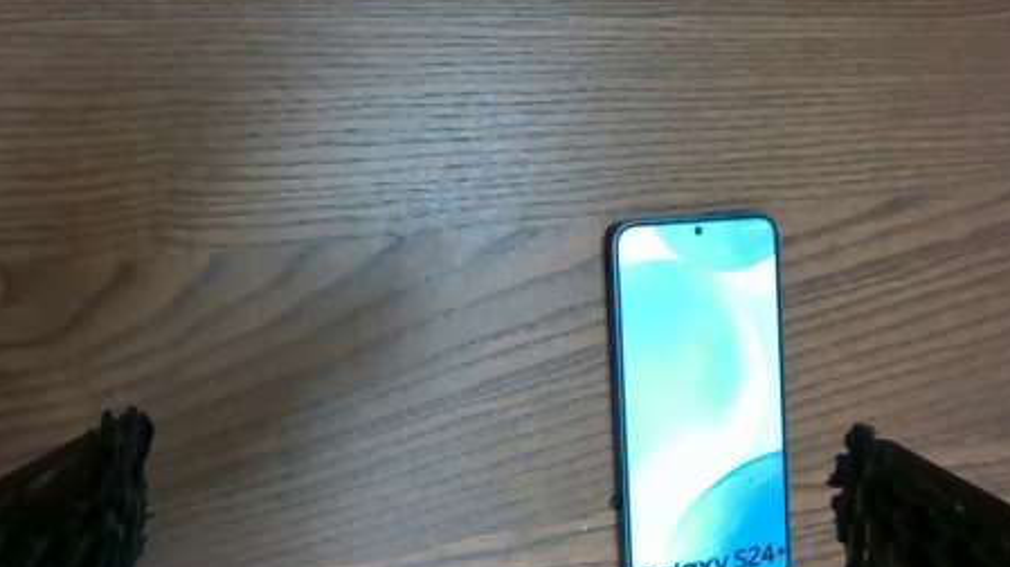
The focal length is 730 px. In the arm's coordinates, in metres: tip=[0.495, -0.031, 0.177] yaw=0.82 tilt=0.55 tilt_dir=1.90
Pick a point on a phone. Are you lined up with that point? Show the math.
Phone: pixel (693, 284)
Spot straight below the gripper: (361, 310)
Offset right in the picture ≈ 0.132 m
Offset up in the picture ≈ 0.008 m
Picture right, in the arm's axes = (cos(yaw), sin(yaw)) = (cos(0.82), sin(0.82)) = (0.682, 0.731)
Picture up, in the arm's axes = (-sin(yaw), cos(yaw)) = (-0.731, 0.682)
Move = offset right × picture right + offset up × picture up = 0.132 × (0.682, 0.731) + 0.008 × (-0.731, 0.682) = (0.084, 0.102) m
Goal = tip + move = (0.495, -0.031) + (0.084, 0.102) = (0.579, 0.071) m
Distance to move = √(0.084² + 0.102²) = 0.132 m
Lined up (within 0.02 m)? 0.132 ≥ 0.02, so no
